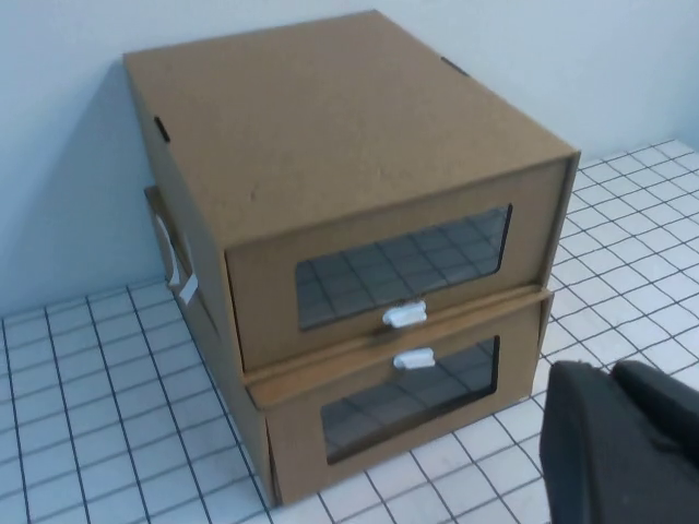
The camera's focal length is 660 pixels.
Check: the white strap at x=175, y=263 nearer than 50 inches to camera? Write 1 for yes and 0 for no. 1
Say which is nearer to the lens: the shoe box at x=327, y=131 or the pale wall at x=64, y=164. Should be the shoe box.
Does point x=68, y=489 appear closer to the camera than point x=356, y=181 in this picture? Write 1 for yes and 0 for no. 0
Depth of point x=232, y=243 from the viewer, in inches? Point x=232, y=243 sits about 16.1 inches away.
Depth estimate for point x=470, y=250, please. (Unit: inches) 20.4 inches, roughly.
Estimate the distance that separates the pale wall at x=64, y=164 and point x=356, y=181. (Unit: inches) 14.4 inches or so.
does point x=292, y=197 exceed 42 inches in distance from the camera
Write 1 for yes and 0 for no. 0
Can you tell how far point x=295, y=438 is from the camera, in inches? It's 20.7 inches away.
